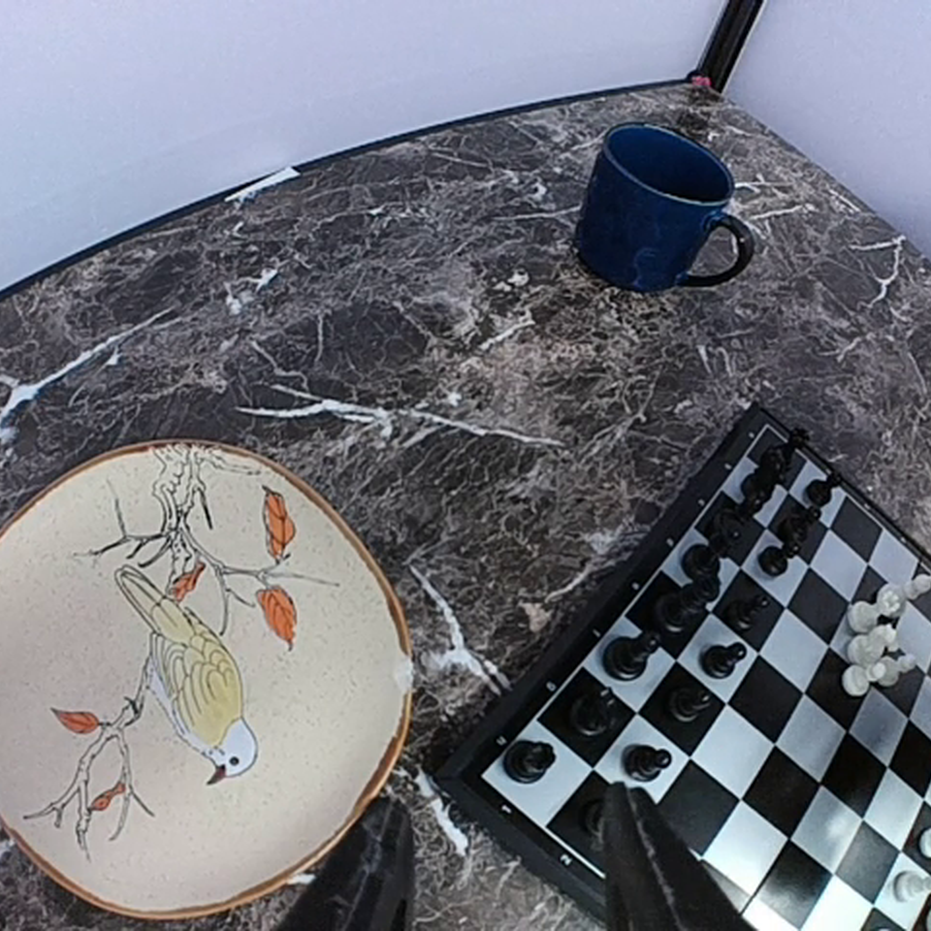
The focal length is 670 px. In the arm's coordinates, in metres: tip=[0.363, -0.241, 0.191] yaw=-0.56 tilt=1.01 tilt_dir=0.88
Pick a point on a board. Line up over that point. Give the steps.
Board: pixel (796, 786)
Going straight down, the gripper lands at: (416, 841)
Error right in the picture ≈ 0.169 m
Error up in the picture ≈ 0.014 m
Picture right, in the arm's axes = (cos(yaw), sin(yaw)) = (cos(-0.56), sin(-0.56)) = (0.847, -0.531)
Picture up, in the arm's axes = (-sin(yaw), cos(yaw)) = (0.531, 0.847)
Move = error right × picture right + error up × picture up = 0.169 × (0.847, -0.531) + 0.014 × (0.531, 0.847) = (0.151, -0.078) m
Goal = tip + move = (0.363, -0.241) + (0.151, -0.078) = (0.514, -0.319) m
Length of the move = √(0.151² + (-0.078)²) = 0.170 m
Lined up to begin with (within 0.02 m)? 0.170 ≥ 0.02, so no
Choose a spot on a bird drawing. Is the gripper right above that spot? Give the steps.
Bird drawing: pixel (192, 670)
Going straight down, the gripper lands at: (416, 841)
Error right in the picture ≈ -0.096 m
Error up in the picture ≈ 0.061 m
Picture right, in the arm's axes = (cos(yaw), sin(yaw)) = (cos(-0.56), sin(-0.56)) = (0.847, -0.531)
Picture up, in the arm's axes = (-sin(yaw), cos(yaw)) = (0.531, 0.847)
Move = error right × picture right + error up × picture up = -0.096 × (0.847, -0.531) + 0.061 × (0.531, 0.847) = (-0.049, 0.103) m
Goal = tip + move = (0.363, -0.241) + (-0.049, 0.103) = (0.314, -0.138) m
Length of the move = √((-0.049)² + 0.103²) = 0.114 m
Lined up (within 0.02 m)? 0.114 ≥ 0.02, so no
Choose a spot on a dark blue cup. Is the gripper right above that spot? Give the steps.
Dark blue cup: pixel (650, 218)
Going straight down, the gripper lands at: (416, 841)
Error right in the picture ≈ 0.116 m
Error up in the picture ≈ 0.327 m
Picture right, in the arm's axes = (cos(yaw), sin(yaw)) = (cos(-0.56), sin(-0.56)) = (0.847, -0.531)
Picture up, in the arm's axes = (-sin(yaw), cos(yaw)) = (0.531, 0.847)
Move = error right × picture right + error up × picture up = 0.116 × (0.847, -0.531) + 0.327 × (0.531, 0.847) = (0.272, 0.215) m
Goal = tip + move = (0.363, -0.241) + (0.272, 0.215) = (0.635, -0.026) m
Length of the move = √(0.272² + 0.215²) = 0.347 m
Lined up (within 0.02 m)? 0.347 ≥ 0.02, so no
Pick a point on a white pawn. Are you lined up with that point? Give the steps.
White pawn: pixel (908, 883)
Going straight down, the gripper lands at: (416, 841)
Error right in the picture ≈ 0.230 m
Error up in the picture ≈ -0.046 m
Picture right, in the arm's axes = (cos(yaw), sin(yaw)) = (cos(-0.56), sin(-0.56)) = (0.847, -0.531)
Picture up, in the arm's axes = (-sin(yaw), cos(yaw)) = (0.531, 0.847)
Move = error right × picture right + error up × picture up = 0.230 × (0.847, -0.531) + (-0.046) × (0.531, 0.847) = (0.170, -0.161) m
Goal = tip + move = (0.363, -0.241) + (0.170, -0.161) = (0.533, -0.402) m
Length of the move = √(0.170² + (-0.161)²) = 0.234 m
Lined up (within 0.02 m)? 0.234 ≥ 0.02, so no
